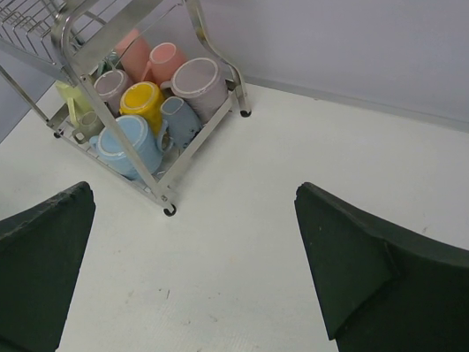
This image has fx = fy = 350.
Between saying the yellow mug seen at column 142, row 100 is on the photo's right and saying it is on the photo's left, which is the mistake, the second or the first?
the first
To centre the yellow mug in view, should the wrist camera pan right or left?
left
